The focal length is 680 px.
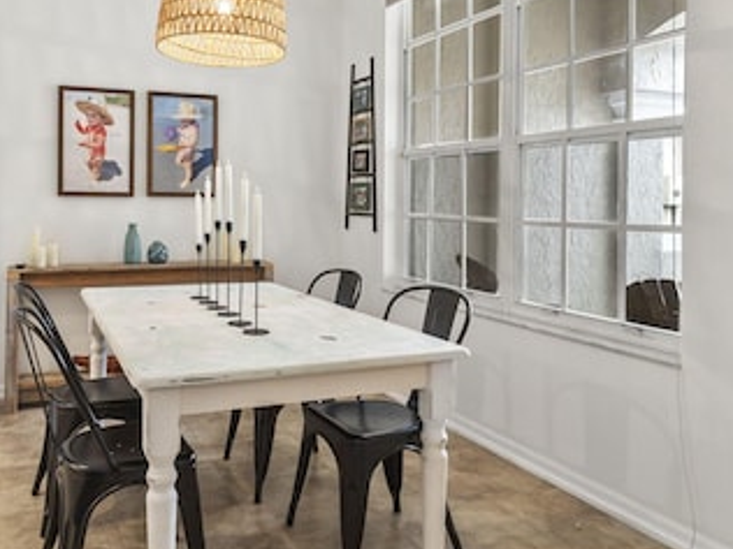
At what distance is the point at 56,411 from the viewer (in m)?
2.11

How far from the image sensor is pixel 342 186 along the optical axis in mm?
4711

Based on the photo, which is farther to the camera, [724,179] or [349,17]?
[349,17]

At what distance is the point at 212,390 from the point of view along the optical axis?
1730 mm

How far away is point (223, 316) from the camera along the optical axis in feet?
8.29

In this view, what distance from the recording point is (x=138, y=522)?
2.48 meters

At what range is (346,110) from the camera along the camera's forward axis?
4573 mm

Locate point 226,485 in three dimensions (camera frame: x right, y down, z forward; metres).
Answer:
(-0.59, 0.86, 2.84)

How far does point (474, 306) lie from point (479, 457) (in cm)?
71

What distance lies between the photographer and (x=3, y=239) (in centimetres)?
377

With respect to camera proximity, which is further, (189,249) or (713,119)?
(189,249)

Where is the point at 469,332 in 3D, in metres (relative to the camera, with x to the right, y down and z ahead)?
(0.49, 0.28, 3.62)

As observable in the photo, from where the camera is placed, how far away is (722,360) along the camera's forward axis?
96.5 inches

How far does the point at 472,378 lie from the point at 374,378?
5.67 feet

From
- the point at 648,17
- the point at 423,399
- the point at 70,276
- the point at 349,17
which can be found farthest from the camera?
the point at 349,17

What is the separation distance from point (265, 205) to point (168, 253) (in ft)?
2.60

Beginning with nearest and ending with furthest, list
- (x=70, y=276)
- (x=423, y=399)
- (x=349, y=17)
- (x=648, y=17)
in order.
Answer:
(x=423, y=399) → (x=648, y=17) → (x=70, y=276) → (x=349, y=17)

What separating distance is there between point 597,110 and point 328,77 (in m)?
2.24

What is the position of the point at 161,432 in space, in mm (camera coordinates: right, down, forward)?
(-500, 376, 1628)

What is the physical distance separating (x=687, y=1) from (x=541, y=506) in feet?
6.32

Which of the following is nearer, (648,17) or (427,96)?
(648,17)

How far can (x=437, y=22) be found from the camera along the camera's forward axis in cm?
386

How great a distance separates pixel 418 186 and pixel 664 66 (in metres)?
1.65
